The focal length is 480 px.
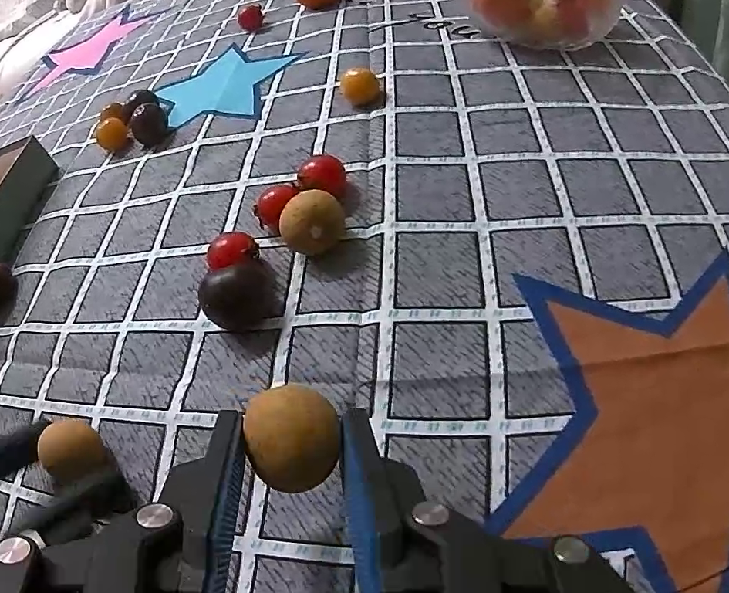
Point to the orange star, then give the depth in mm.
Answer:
(679,398), 137 mm

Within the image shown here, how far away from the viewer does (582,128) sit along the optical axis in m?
0.219

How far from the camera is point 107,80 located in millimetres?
373

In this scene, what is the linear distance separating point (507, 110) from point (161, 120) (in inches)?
8.35

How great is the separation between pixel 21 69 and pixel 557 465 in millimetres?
1461

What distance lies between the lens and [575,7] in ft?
0.741

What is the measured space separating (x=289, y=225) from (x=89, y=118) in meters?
0.276

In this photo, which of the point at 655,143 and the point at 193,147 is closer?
the point at 655,143

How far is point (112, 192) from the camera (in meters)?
0.257

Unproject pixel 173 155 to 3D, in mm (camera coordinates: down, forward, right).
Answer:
(-87, 263, -114)

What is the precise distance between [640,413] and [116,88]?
1.455 ft

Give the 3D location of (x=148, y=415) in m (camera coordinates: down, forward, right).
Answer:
(0.047, 0.166, -0.083)

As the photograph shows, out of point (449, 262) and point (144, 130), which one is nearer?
point (449, 262)

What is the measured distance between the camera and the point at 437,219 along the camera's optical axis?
0.651 feet

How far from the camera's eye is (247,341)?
7.10 inches

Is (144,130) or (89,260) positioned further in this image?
(144,130)

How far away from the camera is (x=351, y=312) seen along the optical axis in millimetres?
179

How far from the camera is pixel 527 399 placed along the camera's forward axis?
14.9cm
